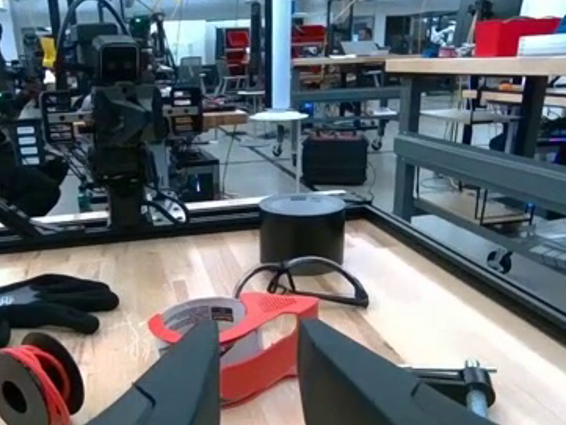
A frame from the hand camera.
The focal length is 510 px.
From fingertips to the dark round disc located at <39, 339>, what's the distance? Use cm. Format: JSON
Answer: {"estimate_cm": 28.3}
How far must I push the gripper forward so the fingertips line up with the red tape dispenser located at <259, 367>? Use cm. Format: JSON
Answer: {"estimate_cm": 23.2}
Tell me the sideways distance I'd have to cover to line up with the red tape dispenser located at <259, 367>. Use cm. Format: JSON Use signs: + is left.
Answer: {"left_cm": -2.7}
